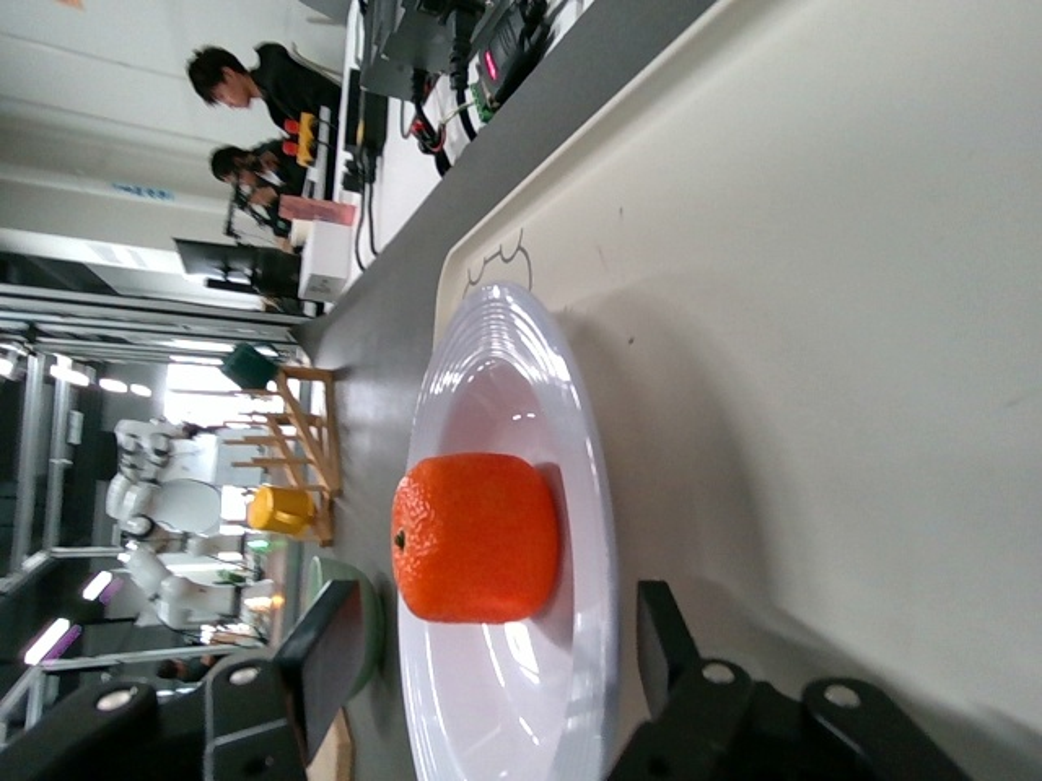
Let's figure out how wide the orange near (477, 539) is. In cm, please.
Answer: Maybe 6.2cm.
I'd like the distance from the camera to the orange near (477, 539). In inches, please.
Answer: Maybe 8.7in.
